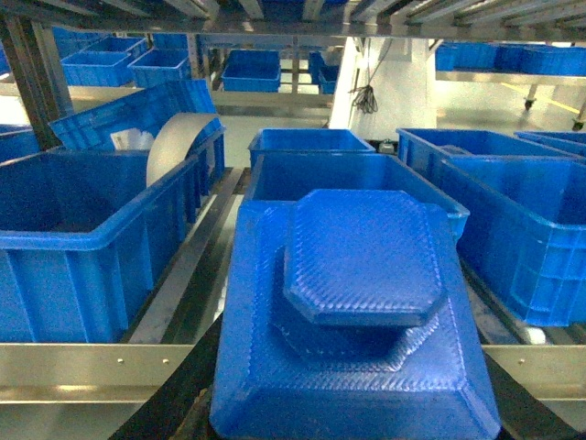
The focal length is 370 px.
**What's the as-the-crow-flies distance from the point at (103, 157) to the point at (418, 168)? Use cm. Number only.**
84.1

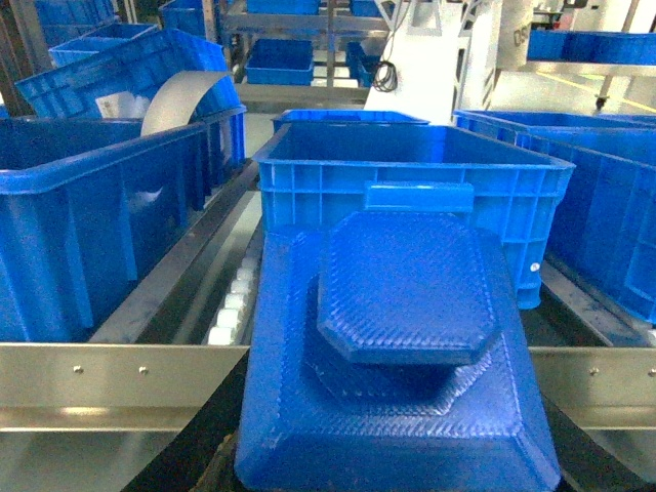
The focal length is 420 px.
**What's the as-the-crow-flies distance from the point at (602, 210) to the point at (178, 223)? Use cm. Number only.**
59.8

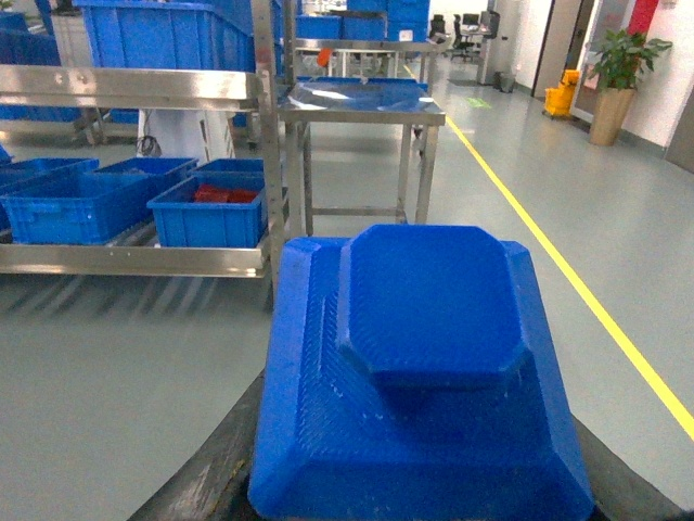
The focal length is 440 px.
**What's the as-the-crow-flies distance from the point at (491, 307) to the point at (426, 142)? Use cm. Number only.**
149.7

